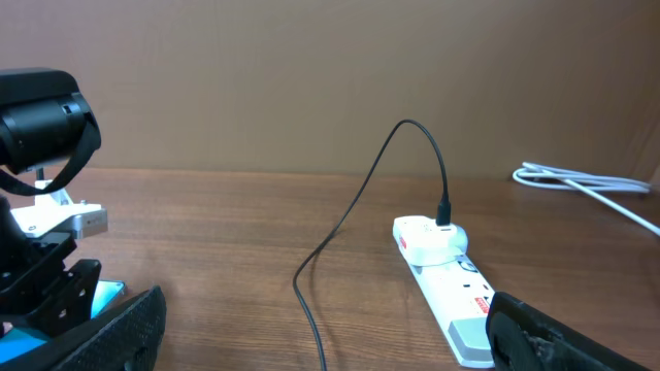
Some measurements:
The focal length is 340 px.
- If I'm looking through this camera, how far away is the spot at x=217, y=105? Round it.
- about 24 inches
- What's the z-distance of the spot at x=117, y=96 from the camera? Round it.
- about 24 inches
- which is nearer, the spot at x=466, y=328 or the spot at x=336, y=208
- the spot at x=466, y=328
